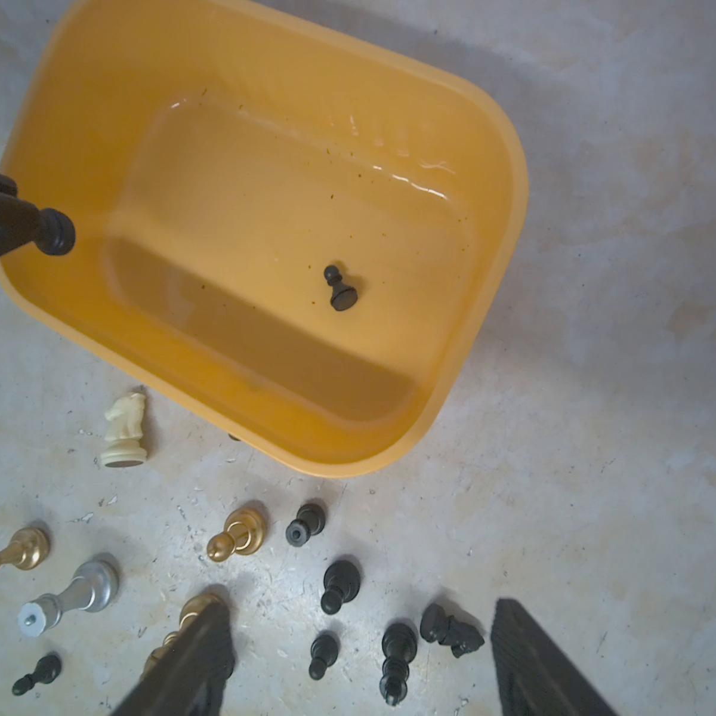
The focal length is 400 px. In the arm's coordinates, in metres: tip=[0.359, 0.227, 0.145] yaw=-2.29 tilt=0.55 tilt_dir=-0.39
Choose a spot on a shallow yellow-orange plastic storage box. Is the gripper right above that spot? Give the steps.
Shallow yellow-orange plastic storage box: pixel (510, 186)
Going straight down, the gripper lands at: (411, 486)
Gap right in the image ~ 0.044 m
Gap up in the image ~ 0.124 m
Image right, in the arm's axes = (cos(yaw), sin(yaw)) = (cos(-2.29), sin(-2.29)) = (-0.659, -0.752)
Image up, in the arm's axes = (-sin(yaw), cos(yaw)) = (0.752, -0.659)
Move = gap right * image right + gap up * image up = 0.044 * (-0.659, -0.752) + 0.124 * (0.752, -0.659) = (0.064, -0.115) m
New position = tip + move = (0.359, 0.227) + (0.064, -0.115) = (0.423, 0.112) m
Length of the move = sqrt(0.064**2 + (-0.115)**2) = 0.132 m
Lined up (within 0.02 m)? 0.132 >= 0.02, so no
